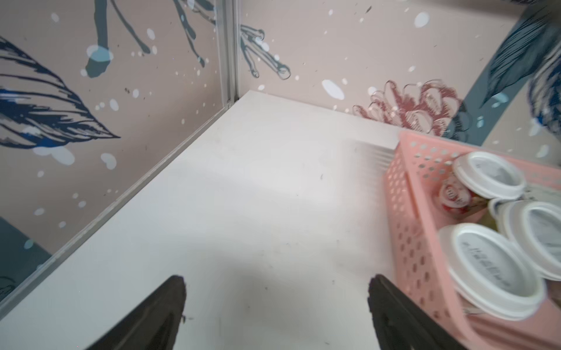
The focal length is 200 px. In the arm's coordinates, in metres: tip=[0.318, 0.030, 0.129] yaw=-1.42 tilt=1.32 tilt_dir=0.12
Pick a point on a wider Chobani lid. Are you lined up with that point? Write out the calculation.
Wider Chobani lid: pixel (486, 180)
Where the gripper would land, going straight down: (262, 340)
Error right in the image: about 0.260 m
Error up in the image: about 0.133 m
Image right, in the arm's axes = (cos(yaw), sin(yaw)) = (cos(-1.42), sin(-1.42)) = (0.150, -0.989)
Image up, in the arm's axes = (-sin(yaw), cos(yaw)) = (0.989, 0.150)
Move = error right * image right + error up * image up = 0.260 * (0.150, -0.989) + 0.133 * (0.989, 0.150) = (0.171, -0.237) m
Goal = tip + move = (0.318, 0.030) + (0.171, -0.237) = (0.489, -0.207) m
Distance to move = sqrt(0.171^2 + (-0.237)^2) = 0.292 m
Lined up (within 0.02 m)? 0.292 >= 0.02, so no
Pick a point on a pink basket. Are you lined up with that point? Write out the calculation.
Pink basket: pixel (425, 155)
Where the gripper would land, going straight down: (262, 340)
Error right in the image: about 0.241 m
Error up in the image: about 0.208 m
Image right, in the arm's axes = (cos(yaw), sin(yaw)) = (cos(-1.42), sin(-1.42)) = (0.150, -0.989)
Image up, in the arm's axes = (-sin(yaw), cos(yaw)) = (0.989, 0.150)
Move = error right * image right + error up * image up = 0.241 * (0.150, -0.989) + 0.208 * (0.989, 0.150) = (0.242, -0.207) m
Goal = tip + move = (0.318, 0.030) + (0.242, -0.207) = (0.560, -0.177) m
Distance to move = sqrt(0.242^2 + (-0.207)^2) = 0.318 m
Lined up (within 0.02 m)? 0.318 >= 0.02, so no
